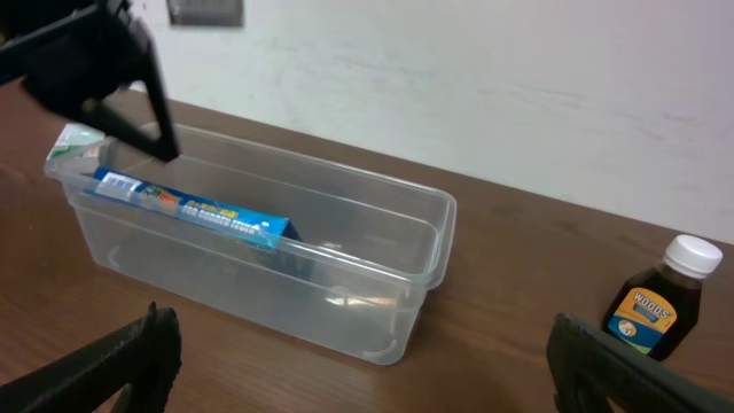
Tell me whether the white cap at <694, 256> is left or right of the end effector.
right

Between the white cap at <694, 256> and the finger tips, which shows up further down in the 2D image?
the finger tips

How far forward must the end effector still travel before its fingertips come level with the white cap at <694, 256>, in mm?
157 mm

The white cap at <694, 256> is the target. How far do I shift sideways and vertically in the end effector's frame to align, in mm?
238 mm to the right, 74 mm down

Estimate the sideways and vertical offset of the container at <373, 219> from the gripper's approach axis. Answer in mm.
7 mm to the right, 87 mm down

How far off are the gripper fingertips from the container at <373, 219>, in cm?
25.8 cm

